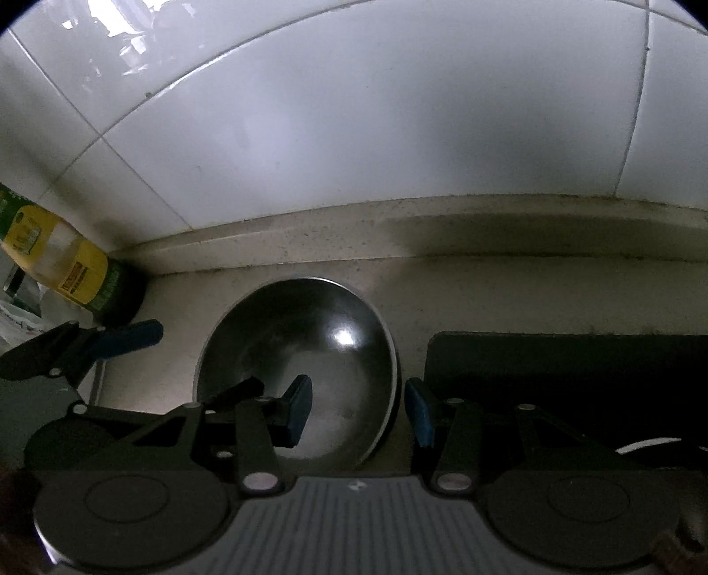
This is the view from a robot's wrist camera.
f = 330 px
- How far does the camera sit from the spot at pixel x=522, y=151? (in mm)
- 145 mm
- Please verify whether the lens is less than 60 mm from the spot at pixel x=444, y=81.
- No
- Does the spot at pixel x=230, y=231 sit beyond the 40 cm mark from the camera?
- No
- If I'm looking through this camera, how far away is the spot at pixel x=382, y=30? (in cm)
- 10.4 cm
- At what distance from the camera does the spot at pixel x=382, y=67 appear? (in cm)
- 12.1 cm
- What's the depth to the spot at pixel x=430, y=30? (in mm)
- 100 mm
